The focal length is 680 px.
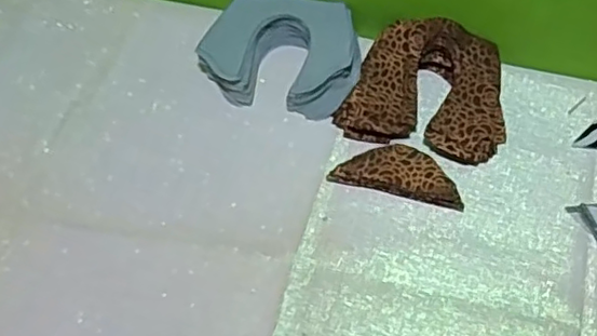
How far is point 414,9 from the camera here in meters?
0.70

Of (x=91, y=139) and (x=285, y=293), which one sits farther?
(x=91, y=139)

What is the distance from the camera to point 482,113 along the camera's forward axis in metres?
0.65

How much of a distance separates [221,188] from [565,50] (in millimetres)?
373

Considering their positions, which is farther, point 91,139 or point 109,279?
point 91,139

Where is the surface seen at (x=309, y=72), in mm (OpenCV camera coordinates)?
(16, -97, 711)

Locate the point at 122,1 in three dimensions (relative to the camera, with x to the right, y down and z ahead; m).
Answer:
(-0.190, -0.187, 0.825)

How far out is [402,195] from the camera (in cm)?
64.0

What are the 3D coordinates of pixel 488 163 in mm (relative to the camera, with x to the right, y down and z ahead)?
(189, -5, 647)

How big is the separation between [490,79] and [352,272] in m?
0.24

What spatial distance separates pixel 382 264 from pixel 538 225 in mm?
153

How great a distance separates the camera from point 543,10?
634 millimetres

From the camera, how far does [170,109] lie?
735 mm

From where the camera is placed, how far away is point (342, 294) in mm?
598

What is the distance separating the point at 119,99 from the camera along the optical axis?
0.74 meters

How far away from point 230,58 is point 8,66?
239 mm

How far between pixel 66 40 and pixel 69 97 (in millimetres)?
77

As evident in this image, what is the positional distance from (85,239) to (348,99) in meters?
0.28

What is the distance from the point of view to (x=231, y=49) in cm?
71.8

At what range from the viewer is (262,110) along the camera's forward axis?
71.9cm
